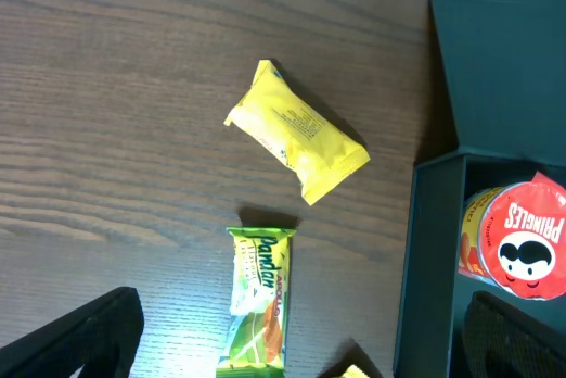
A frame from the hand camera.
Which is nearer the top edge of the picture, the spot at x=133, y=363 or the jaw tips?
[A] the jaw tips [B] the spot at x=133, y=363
A
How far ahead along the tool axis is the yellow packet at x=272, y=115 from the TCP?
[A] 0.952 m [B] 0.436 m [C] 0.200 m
C
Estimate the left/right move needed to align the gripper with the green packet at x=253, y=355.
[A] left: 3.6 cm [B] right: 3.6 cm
A
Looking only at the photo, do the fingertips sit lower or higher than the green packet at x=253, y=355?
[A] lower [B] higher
B
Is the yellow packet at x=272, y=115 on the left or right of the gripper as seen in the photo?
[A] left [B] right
A
